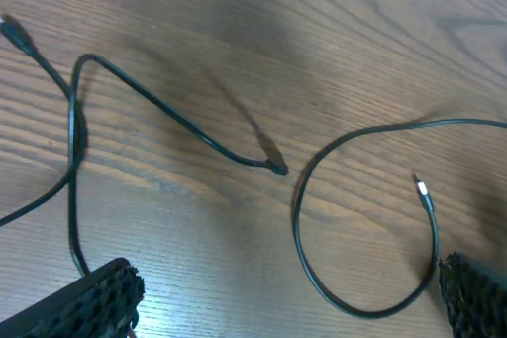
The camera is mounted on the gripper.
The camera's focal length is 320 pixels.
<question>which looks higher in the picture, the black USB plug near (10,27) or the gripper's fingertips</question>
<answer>the black USB plug near (10,27)</answer>
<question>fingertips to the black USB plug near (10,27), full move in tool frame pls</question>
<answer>8 in left / 2 in up / 7 in forward</answer>
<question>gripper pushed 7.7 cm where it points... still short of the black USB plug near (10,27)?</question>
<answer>yes</answer>
